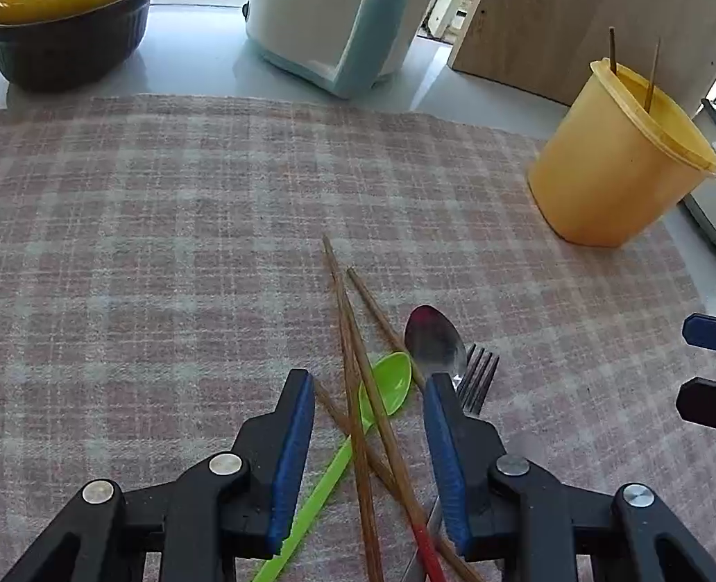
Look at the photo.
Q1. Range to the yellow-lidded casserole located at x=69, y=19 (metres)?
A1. Somewhere near 0.207 metres.

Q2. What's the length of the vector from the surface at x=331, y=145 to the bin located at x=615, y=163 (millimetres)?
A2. roughly 222 millimetres

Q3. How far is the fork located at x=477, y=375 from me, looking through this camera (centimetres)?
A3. Estimated at 24.7 centimetres.

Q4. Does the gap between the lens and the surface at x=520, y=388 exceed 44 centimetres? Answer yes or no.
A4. No

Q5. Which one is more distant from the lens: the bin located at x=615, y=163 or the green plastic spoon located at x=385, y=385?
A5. Probably the bin.

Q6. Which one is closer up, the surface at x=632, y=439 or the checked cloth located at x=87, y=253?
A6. The checked cloth located at x=87, y=253, by the look of it.

